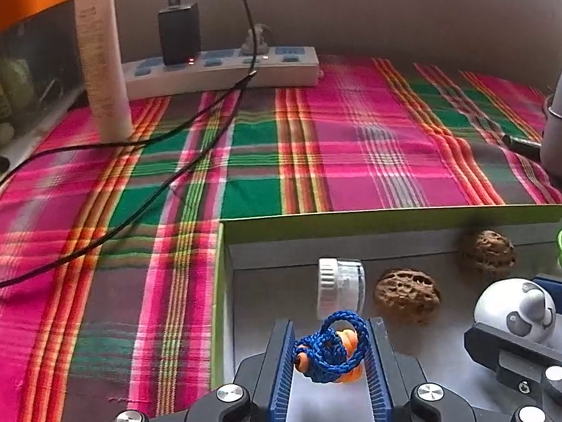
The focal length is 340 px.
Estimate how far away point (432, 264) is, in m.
0.176
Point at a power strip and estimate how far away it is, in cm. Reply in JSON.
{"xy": [218, 70], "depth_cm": 29.8}
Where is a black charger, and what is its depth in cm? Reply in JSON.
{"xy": [179, 35], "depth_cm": 28.4}
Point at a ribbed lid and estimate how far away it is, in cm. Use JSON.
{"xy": [340, 287], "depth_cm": 13.4}
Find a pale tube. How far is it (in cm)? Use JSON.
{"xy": [101, 57], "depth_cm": 18.6}
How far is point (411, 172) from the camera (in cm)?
23.4
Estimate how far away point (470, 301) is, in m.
0.162
